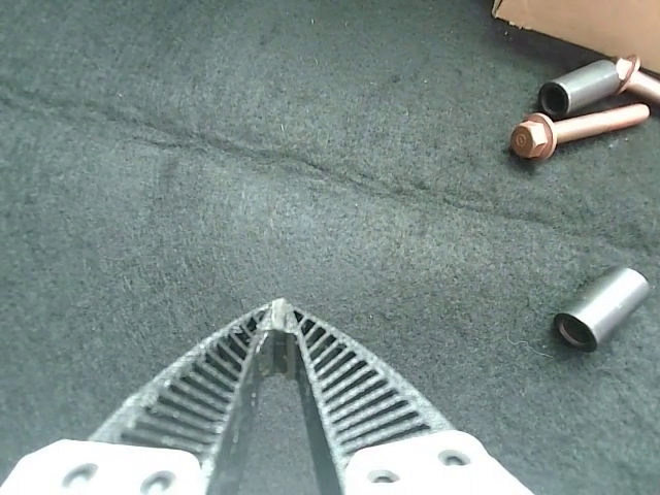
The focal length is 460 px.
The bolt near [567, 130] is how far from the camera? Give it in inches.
8.0in.
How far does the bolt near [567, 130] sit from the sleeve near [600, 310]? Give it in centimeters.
8.2cm.
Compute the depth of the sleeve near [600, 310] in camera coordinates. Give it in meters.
0.166m.
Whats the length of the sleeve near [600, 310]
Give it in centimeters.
3.7cm.
